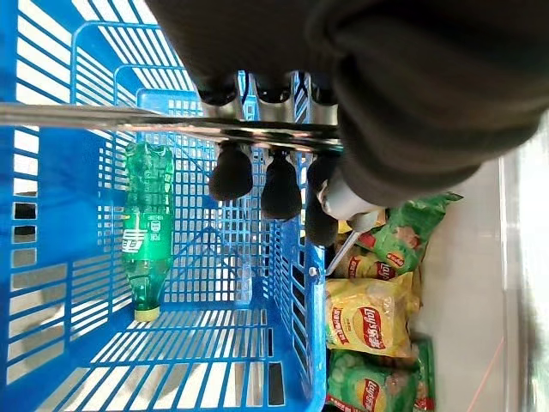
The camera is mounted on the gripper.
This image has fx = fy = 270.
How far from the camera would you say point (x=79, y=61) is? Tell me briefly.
Point (x=79, y=61) sits about 27.4 centimetres away.
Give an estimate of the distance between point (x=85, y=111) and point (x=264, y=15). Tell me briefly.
Around 7.7 centimetres.
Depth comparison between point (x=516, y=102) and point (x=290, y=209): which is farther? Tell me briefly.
Point (x=290, y=209) is the more distant one.
